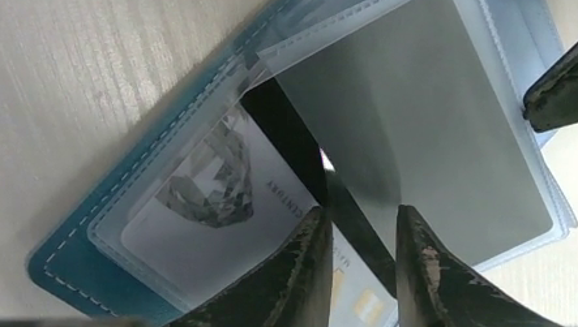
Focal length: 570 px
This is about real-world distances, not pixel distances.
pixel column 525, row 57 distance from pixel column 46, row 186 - 13.8 centimetres
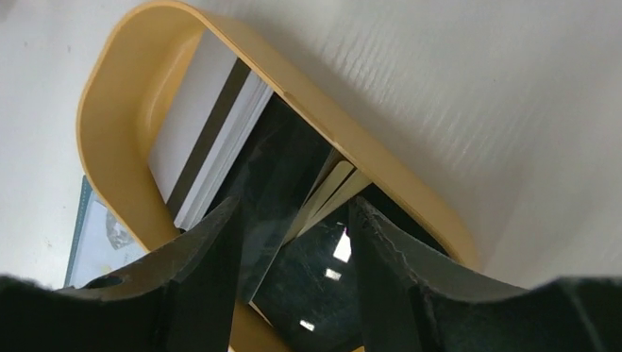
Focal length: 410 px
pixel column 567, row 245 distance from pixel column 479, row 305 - 13.5 centimetres
